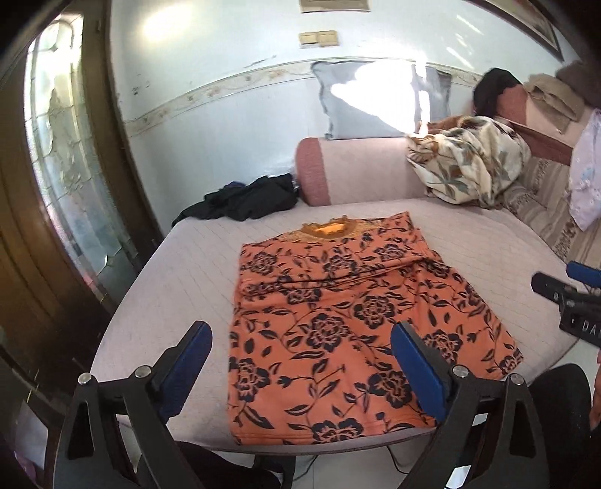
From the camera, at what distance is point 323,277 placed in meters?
0.44

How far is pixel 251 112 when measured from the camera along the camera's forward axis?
882 mm

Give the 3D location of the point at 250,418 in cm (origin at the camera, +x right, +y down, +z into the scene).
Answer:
(-6.3, 20.4, 24.0)

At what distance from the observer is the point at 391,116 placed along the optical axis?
2.484ft

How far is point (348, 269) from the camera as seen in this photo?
44.8cm

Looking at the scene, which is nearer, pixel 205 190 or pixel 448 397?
pixel 448 397

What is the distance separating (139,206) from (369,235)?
3.612ft

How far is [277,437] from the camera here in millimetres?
217

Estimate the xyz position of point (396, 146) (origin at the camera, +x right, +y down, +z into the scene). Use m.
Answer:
(0.367, -0.425, 0.740)

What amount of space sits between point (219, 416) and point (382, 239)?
0.48 m

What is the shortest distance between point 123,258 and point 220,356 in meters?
0.87

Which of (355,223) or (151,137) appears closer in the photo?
(355,223)

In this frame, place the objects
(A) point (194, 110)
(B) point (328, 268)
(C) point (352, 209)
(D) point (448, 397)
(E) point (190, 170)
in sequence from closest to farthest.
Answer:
(D) point (448, 397)
(B) point (328, 268)
(C) point (352, 209)
(A) point (194, 110)
(E) point (190, 170)

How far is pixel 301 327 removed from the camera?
35.1cm

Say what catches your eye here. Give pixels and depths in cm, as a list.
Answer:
- padded bed [157,301]: 47.2 cm

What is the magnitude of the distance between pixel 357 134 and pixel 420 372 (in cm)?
92.6

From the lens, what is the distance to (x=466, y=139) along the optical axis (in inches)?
21.57

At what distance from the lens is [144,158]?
0.97 metres
